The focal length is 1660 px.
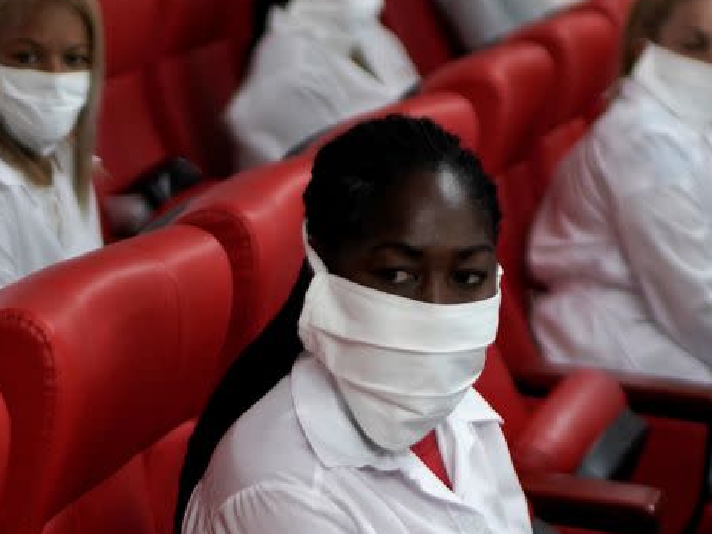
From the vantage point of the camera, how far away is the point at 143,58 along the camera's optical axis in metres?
4.61

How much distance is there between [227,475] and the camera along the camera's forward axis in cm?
162

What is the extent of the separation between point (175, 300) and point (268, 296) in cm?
27

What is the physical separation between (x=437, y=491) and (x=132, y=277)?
39 centimetres

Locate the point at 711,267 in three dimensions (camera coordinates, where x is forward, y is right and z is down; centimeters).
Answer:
(323, 69, 0)

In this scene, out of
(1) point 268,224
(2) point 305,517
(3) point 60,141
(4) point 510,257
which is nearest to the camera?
(2) point 305,517

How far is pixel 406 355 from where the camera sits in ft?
5.49

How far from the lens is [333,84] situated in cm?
452

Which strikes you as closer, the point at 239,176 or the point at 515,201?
the point at 239,176

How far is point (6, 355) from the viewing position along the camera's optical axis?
5.08ft

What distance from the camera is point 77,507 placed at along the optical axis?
1.79m

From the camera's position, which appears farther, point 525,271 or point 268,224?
point 525,271

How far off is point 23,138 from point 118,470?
1.05 metres

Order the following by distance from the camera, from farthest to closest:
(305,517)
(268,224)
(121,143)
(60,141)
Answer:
1. (121,143)
2. (60,141)
3. (268,224)
4. (305,517)

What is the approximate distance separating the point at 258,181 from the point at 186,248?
331 mm

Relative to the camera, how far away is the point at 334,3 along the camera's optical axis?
453 cm

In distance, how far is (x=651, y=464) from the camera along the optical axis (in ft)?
10.0

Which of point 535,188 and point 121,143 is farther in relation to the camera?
point 121,143

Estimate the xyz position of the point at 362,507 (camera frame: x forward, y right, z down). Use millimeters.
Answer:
(1666, 6, 241)

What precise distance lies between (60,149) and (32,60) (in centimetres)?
23

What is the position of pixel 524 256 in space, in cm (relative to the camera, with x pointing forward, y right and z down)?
(352, 36, -2)

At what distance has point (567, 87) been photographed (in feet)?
12.8

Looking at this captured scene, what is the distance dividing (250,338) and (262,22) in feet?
8.57
